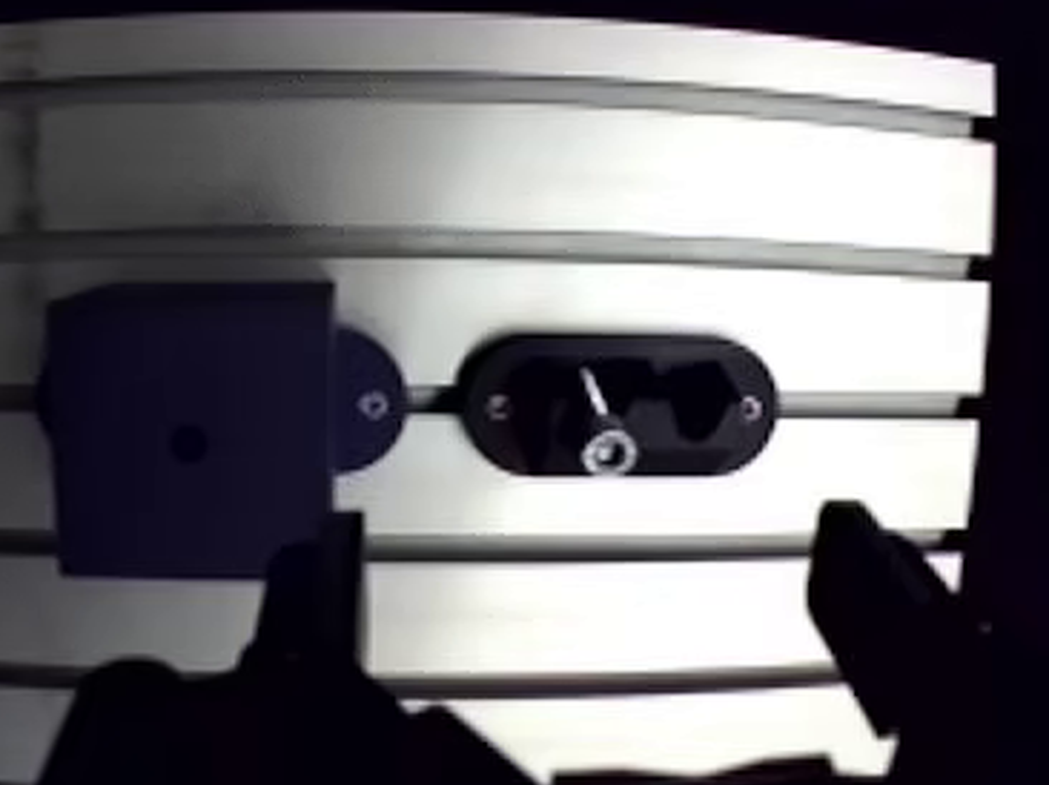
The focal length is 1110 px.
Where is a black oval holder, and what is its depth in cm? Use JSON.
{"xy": [617, 408], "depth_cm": 31.6}
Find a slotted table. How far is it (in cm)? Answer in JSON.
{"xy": [626, 156], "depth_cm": 33.9}
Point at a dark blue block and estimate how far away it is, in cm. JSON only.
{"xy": [187, 431], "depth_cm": 28.2}
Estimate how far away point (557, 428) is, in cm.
32.1
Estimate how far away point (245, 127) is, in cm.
33.5
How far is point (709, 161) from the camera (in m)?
0.340
